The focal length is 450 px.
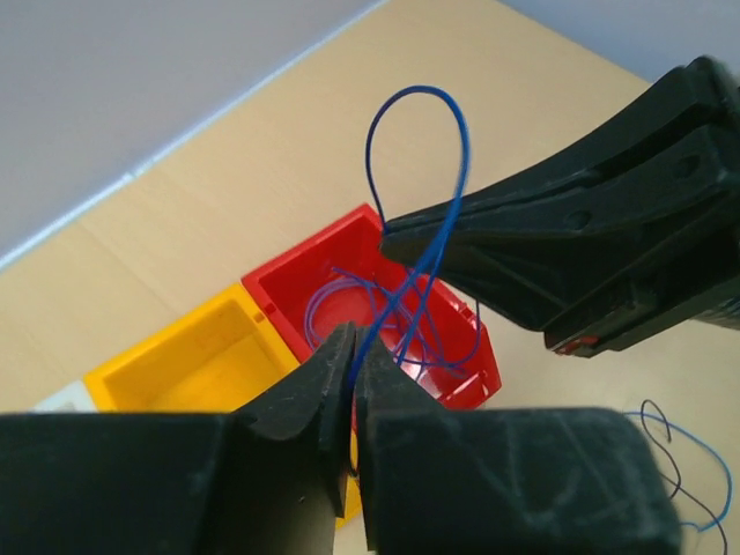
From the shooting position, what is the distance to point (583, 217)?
152 millimetres

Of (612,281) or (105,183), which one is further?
(105,183)

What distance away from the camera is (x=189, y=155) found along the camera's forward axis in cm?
48.0

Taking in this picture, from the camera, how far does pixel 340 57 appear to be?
561 mm

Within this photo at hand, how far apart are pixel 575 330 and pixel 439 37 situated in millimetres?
532

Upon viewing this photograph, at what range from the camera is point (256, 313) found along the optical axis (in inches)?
12.74

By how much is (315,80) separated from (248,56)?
3.20 inches

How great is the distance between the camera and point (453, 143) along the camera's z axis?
0.511m

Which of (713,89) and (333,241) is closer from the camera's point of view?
(713,89)

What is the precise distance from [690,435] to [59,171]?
60.5cm

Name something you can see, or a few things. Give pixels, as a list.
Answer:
- red bin (278, 291)
- blue cable (465, 147)

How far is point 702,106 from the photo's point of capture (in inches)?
5.25

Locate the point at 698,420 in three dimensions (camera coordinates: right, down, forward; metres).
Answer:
(0.283, 0.118, 0.389)

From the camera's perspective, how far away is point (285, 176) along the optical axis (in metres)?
0.477

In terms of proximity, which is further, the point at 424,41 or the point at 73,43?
the point at 424,41

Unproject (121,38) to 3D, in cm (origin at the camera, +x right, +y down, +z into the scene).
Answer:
(-21.3, -20.8, 37.9)

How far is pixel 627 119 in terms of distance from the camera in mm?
152

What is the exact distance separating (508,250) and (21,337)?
1.366 feet
